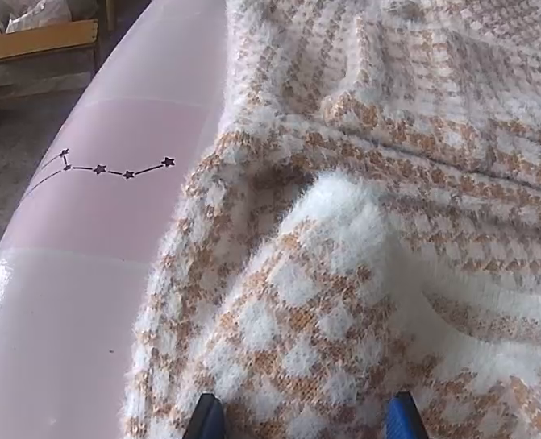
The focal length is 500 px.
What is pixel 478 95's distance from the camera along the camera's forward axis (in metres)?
0.230

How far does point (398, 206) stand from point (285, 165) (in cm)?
4.6

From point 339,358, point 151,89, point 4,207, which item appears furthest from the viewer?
point 4,207

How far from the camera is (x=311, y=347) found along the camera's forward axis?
121 mm

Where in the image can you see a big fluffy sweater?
(507,225)

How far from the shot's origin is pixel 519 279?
0.554 ft

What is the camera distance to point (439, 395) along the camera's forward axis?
128mm

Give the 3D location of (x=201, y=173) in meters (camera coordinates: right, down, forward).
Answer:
(-0.024, -0.017, 0.175)

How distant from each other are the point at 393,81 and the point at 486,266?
0.339 feet

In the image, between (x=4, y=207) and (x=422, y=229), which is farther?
(x=4, y=207)

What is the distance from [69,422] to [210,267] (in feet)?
0.221

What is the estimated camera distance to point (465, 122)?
19.7 cm

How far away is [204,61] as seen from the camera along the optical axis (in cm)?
27.2

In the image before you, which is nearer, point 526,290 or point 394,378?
point 394,378

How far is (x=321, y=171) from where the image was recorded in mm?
188

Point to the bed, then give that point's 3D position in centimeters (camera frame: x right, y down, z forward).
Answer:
(112, 192), at (-6.4, -1.2, 19.5)

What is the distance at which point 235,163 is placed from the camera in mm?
179

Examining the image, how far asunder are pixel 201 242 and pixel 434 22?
265 millimetres

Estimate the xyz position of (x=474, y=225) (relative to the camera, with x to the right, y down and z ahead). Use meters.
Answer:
(0.081, 0.001, 0.186)
